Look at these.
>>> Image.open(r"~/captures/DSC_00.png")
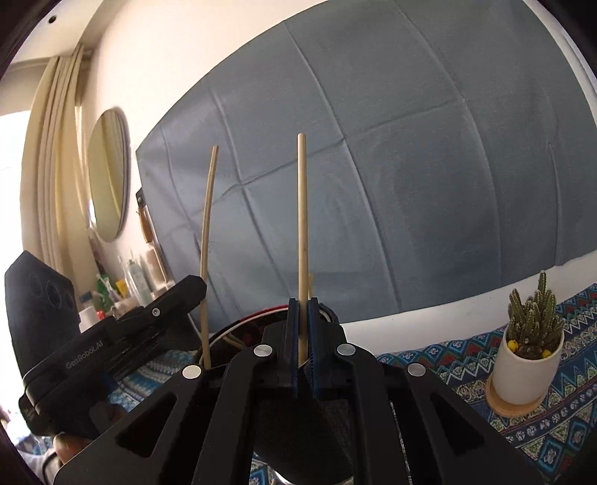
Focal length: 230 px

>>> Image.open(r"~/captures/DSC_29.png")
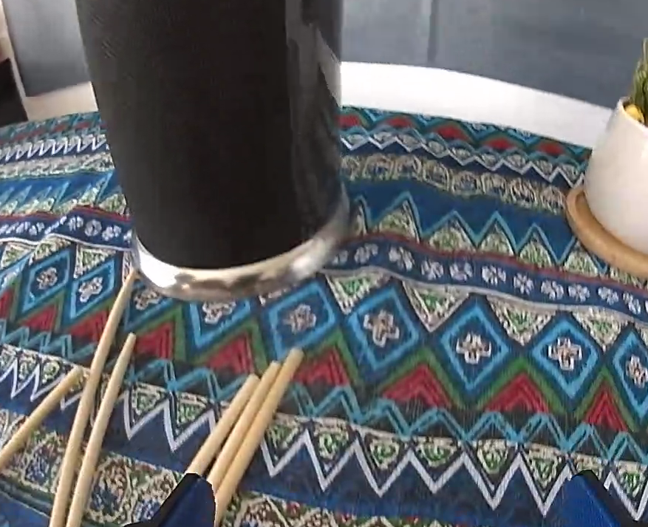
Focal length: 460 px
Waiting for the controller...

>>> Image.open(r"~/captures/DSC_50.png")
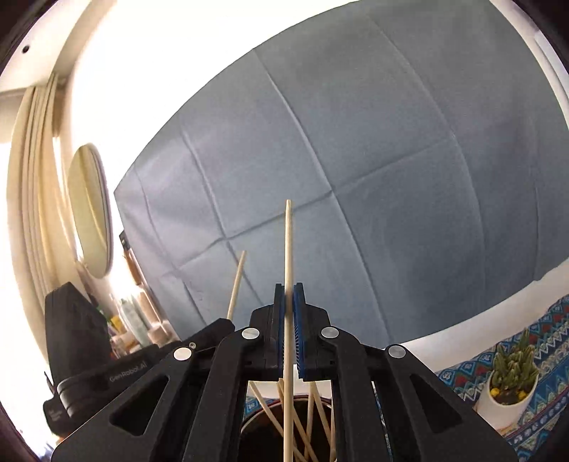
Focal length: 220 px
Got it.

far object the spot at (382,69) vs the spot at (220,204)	The spot at (220,204).
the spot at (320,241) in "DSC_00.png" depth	39.1 centimeters.
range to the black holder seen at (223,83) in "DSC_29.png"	14.4 centimeters.
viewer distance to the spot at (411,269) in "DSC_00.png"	33.9 centimeters.
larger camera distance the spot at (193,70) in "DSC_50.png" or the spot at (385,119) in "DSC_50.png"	The spot at (193,70) in "DSC_50.png".
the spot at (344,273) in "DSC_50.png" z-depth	33.7 centimeters.
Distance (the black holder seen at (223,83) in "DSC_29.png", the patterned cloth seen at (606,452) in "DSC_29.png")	18.7 centimeters.
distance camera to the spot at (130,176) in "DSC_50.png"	48.1 centimeters.
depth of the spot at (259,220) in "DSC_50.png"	36.7 centimeters.
